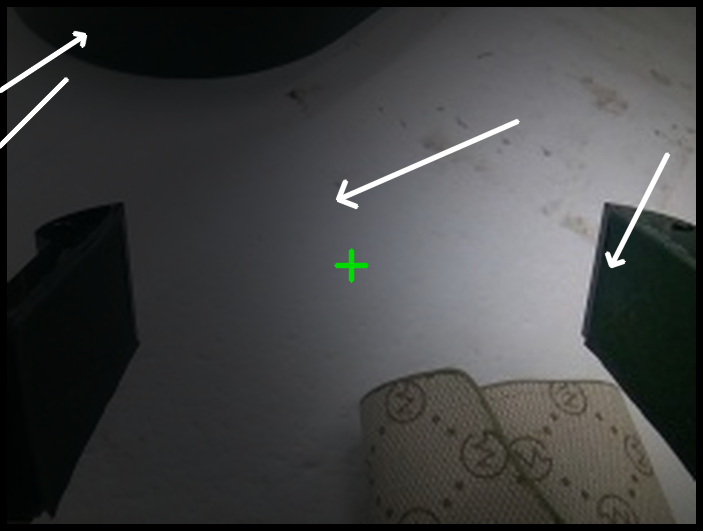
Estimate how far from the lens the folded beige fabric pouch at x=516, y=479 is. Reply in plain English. The folded beige fabric pouch at x=516, y=479 sits 11.3 cm from the camera.
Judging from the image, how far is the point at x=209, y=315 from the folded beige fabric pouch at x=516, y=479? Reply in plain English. The actual distance between the point at x=209, y=315 and the folded beige fabric pouch at x=516, y=479 is close to 8.4 cm.
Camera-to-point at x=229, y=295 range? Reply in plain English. In camera coordinates, the point at x=229, y=295 has a depth of 16.5 cm.
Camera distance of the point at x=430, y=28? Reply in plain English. The point at x=430, y=28 is at a depth of 25.7 cm.
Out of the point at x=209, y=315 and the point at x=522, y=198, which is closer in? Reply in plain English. Out of the point at x=209, y=315 and the point at x=522, y=198, closest to the camera is the point at x=209, y=315.
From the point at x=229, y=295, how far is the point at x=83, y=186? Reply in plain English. Measured in 3D, the distance from the point at x=229, y=295 to the point at x=83, y=186 is 5.9 cm.
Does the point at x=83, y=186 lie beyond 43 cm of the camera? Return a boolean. false
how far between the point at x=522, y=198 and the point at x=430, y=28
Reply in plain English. The point at x=522, y=198 and the point at x=430, y=28 sit about 9.7 cm from each other.
